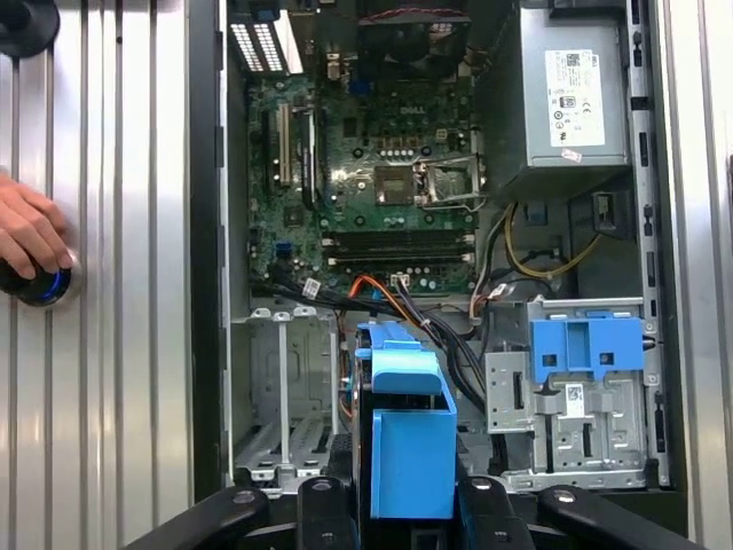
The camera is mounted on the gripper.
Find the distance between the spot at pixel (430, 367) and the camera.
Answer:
Around 11.5 cm
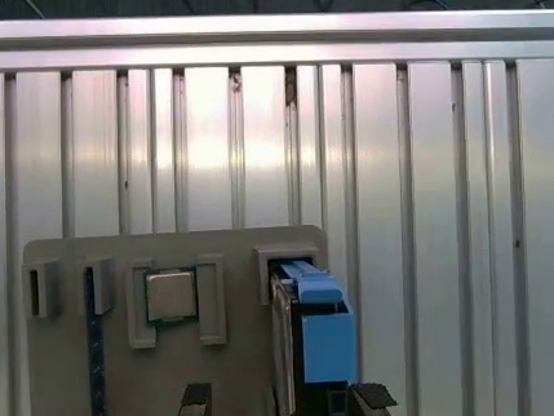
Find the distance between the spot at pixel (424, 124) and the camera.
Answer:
Around 37.3 cm
